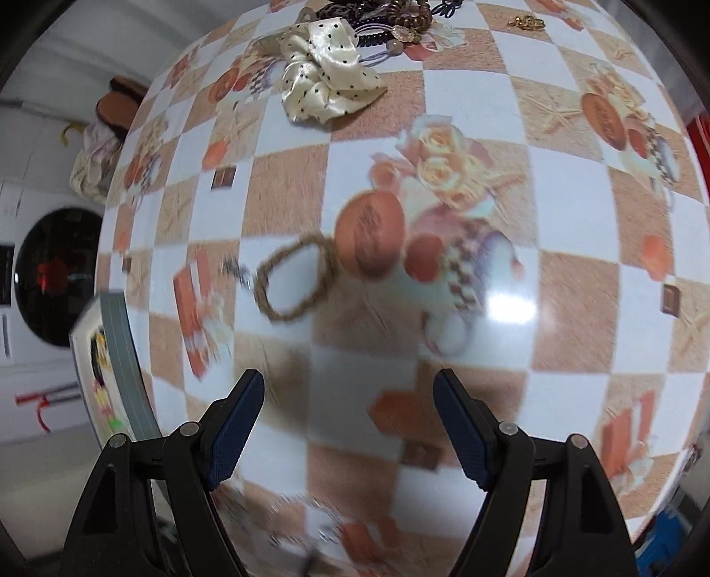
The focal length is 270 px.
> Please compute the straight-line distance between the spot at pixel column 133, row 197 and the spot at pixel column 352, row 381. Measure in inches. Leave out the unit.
13.2
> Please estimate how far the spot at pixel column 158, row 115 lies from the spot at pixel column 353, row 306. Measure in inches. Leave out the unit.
15.2
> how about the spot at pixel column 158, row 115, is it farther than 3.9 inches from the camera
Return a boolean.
true
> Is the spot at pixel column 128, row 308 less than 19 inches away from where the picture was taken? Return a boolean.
true
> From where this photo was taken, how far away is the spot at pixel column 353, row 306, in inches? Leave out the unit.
6.1
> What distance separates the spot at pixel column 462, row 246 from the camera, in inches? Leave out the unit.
5.3
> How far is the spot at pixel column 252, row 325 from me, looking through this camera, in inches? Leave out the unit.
7.1
